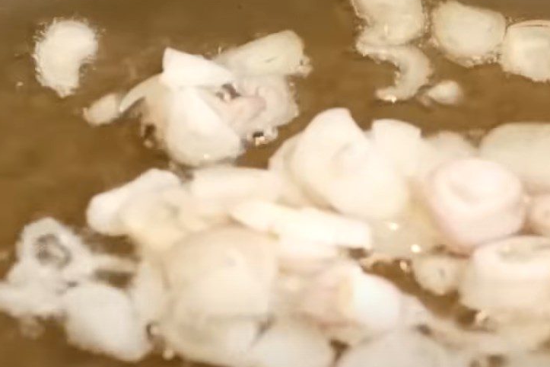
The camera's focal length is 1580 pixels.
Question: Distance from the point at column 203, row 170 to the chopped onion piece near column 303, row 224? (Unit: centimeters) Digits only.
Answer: 2.6

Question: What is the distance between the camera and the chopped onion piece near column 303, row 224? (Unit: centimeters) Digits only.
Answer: 28.9

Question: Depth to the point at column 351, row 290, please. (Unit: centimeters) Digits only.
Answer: 28.0

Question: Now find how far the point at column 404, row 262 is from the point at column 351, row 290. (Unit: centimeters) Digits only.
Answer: 1.8

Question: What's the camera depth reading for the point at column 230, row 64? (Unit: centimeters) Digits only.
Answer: 32.6

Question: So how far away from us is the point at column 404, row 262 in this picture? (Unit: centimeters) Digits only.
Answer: 29.4

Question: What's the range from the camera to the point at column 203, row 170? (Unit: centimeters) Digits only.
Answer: 30.4

